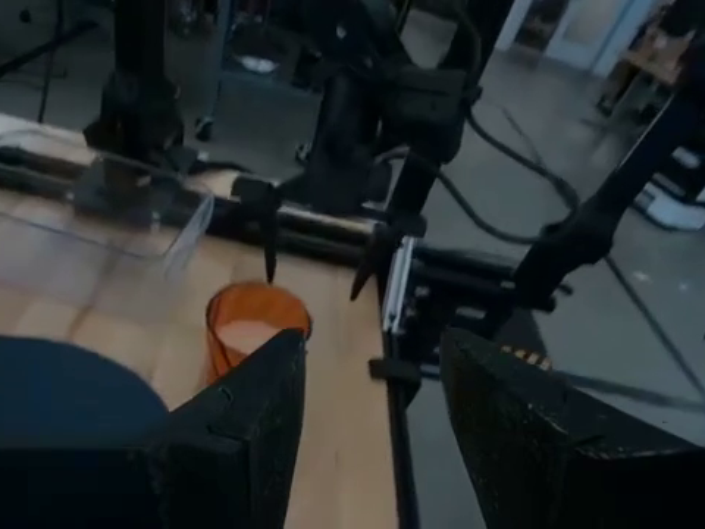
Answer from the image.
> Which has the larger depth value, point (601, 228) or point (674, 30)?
point (674, 30)
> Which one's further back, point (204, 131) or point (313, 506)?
point (204, 131)
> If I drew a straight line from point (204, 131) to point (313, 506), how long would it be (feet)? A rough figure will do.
8 feet
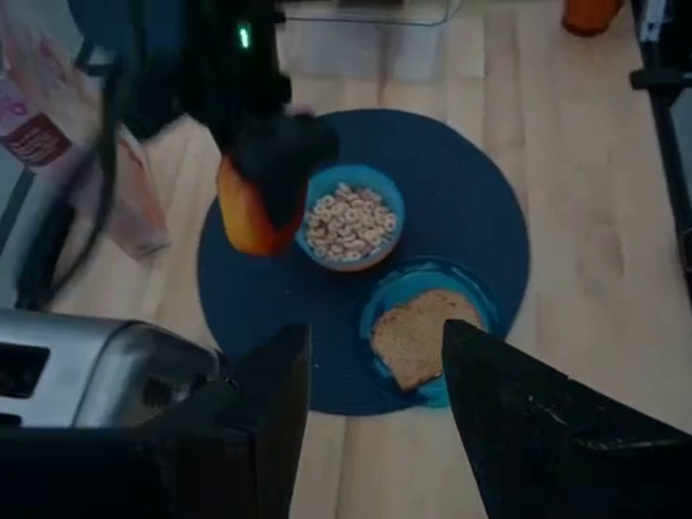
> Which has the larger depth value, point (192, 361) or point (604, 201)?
point (604, 201)
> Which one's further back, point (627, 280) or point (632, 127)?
point (632, 127)
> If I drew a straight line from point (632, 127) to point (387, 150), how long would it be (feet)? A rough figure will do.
1 foot
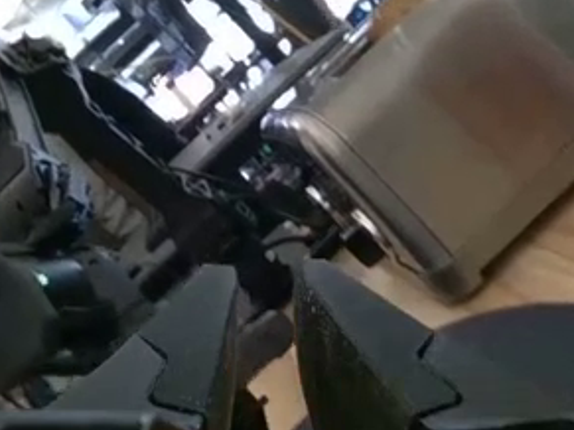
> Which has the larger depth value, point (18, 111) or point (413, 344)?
point (18, 111)
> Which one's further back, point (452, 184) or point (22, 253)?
point (452, 184)
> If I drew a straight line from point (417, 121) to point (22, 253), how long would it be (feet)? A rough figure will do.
1 foot
